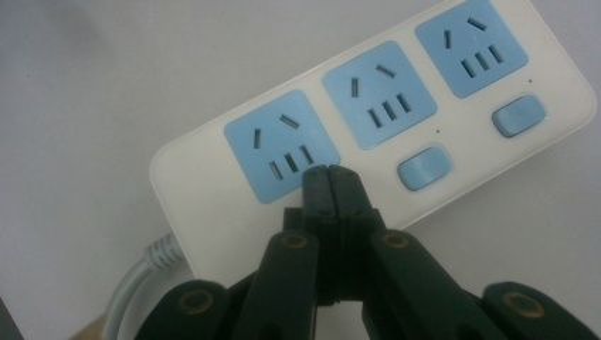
Q: Is the distance from the camera to the strip @ column 213, row 191 smaller than the distance from the camera to point column 586, row 26? Answer yes or no.
A: Yes.
Q: Depth reading at point column 268, row 221? Measure in centimeters. No need to be exact.
A: Around 11 cm.
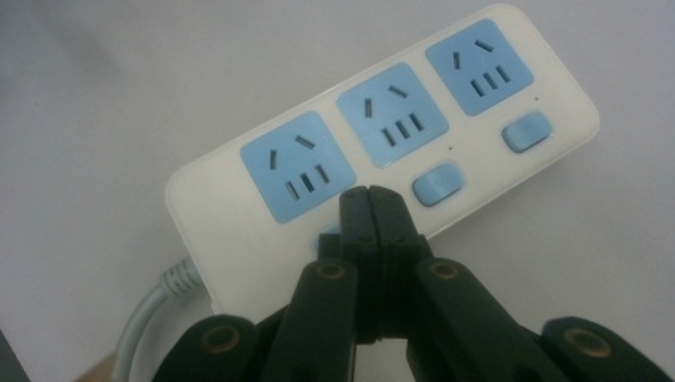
Q: Is the distance from the camera to point column 293, row 159 smaller than the distance from the camera to point column 89, row 86? Answer yes or no.
A: Yes.
Q: Depth reading at point column 314, row 110? Measure in centimeters. No need to be exact.
A: Around 13 cm.
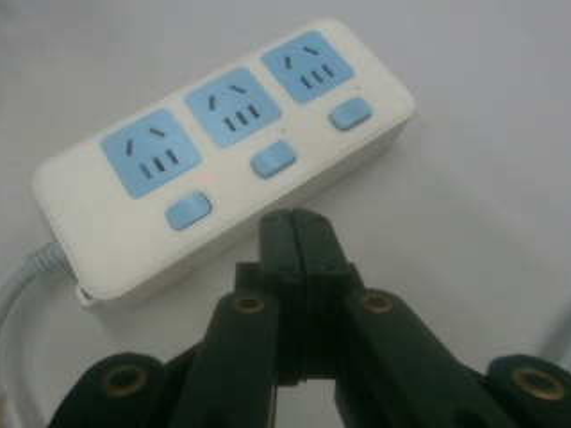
Q: Is the distance from the camera to point column 468, row 134 smaller than the distance from the camera to point column 411, row 100? Answer yes or no.
A: No.
Q: Depth reading at the strip @ column 227, row 152? Measure in centimeters. No need to be exact.
A: Around 17 cm.
